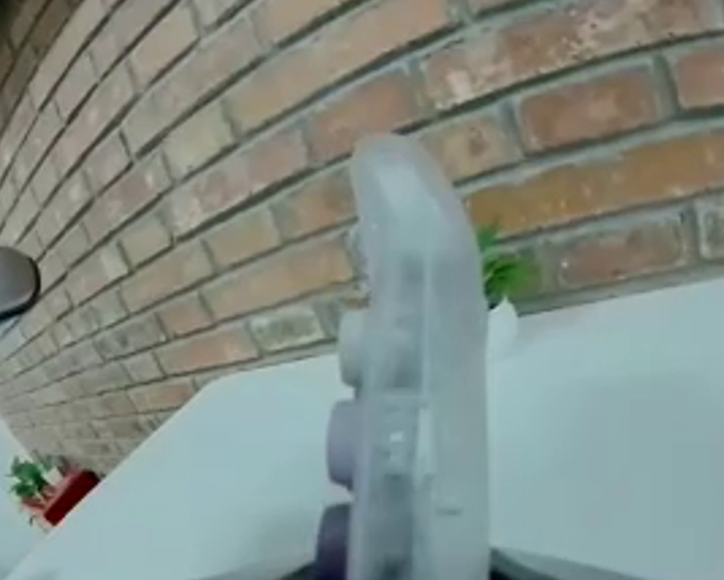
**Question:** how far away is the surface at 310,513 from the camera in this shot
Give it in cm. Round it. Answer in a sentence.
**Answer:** In camera coordinates, the surface at 310,513 has a depth of 23cm.

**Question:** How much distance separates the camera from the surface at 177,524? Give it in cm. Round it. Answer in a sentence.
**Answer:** The range from the camera to the surface at 177,524 is 28cm.

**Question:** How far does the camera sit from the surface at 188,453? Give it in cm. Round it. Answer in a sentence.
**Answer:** The surface at 188,453 lies at roughly 38cm from the camera.

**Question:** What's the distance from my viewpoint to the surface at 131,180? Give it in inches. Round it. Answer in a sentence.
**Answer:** From the viewpoint of this photo, the surface at 131,180 is 20in away.

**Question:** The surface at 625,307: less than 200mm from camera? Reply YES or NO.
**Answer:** NO

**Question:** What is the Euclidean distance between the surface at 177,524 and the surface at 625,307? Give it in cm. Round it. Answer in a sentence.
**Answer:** The direct distance between the surface at 177,524 and the surface at 625,307 works out to 39cm.

